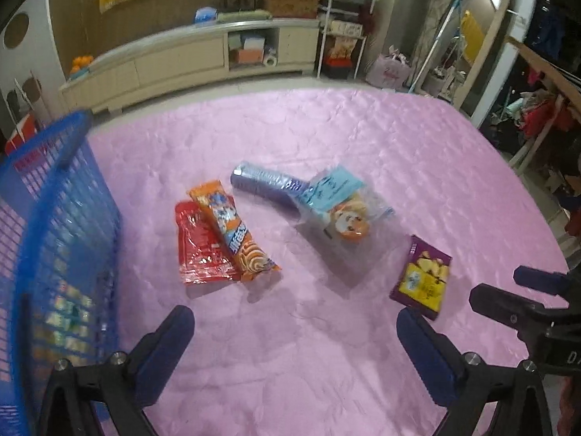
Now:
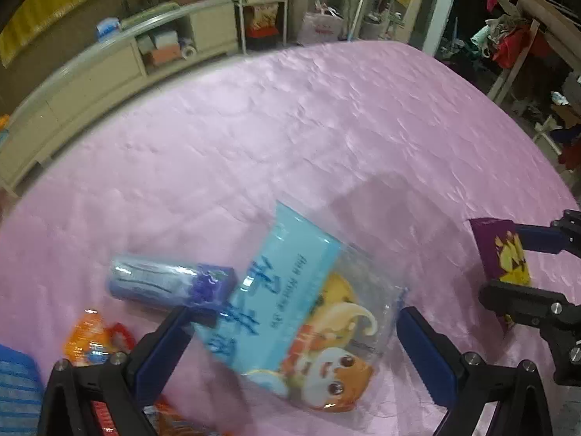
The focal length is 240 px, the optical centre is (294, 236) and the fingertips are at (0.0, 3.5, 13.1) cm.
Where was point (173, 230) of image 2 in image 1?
[275, 164]
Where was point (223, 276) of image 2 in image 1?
[304, 182]
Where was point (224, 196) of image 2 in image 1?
[304, 158]
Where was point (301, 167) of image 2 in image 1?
[351, 156]
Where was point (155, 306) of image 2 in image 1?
[259, 190]
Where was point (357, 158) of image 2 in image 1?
[384, 162]
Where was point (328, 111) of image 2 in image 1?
[373, 134]
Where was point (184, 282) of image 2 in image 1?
[283, 180]
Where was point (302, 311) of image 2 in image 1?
[342, 197]
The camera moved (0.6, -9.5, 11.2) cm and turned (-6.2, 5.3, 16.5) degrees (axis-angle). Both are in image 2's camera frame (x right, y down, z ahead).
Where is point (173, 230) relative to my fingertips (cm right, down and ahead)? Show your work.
In image 1: (275, 164)
Lens distortion: small
With the camera's turn undone = (275, 164) rotated by (6.2, -5.3, -16.5) degrees = (227, 146)
Disparity in y = 146 - 230 = -84 px
Pixels from centre = 146 - 236 = -90 px
Depth = (focal length * move down - pixels from centre * move ahead) / disparity = (240 * (-9.5) - (-90) * 11.2) / (-84) = (-2280 - (-1008)) / (-84) = -1272 / (-84) = 15.1 cm
Right of the camera ≈ -8.4 cm
Down from the camera ≈ -0.4 cm
Offset = (right, down, depth) - fingertips = (-8.4, -0.4, 15.1) - (0.0, 3.5, 13.1) = (-8.4, -3.9, 2.0) cm
Is that point where the fingertips would close? no
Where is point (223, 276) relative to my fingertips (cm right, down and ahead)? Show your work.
In image 1: (304, 182)
Lens distortion: small
With the camera's turn undone = (304, 182) rotated by (6.2, -5.3, -16.5) degrees = (262, 157)
Disparity in y = 157 - 276 = -119 px
Pixels from centre = 157 - 236 = -79 px
Depth = (focal length * move down - pixels from centre * move ahead) / disparity = (240 * (-9.5) - (-79) * 11.2) / (-119) = (-2280 - (-884.8)) / (-119) = -1395.2 / (-119) = 11.7 cm
Right of the camera = (x - centre x) * depth / focal length = (223 - 294) * 11.7 / 240 = -3.5 cm
Down from the camera = (y - centre y) * depth / focal length = (276 - 236) * 11.7 / 240 = 1.9 cm
Offset = (right, down, depth) - fingertips = (-3.5, 1.9, 11.7) - (0.0, 3.5, 13.1) = (-3.5, -1.6, -1.4) cm
Is that point where the fingertips would close? maybe
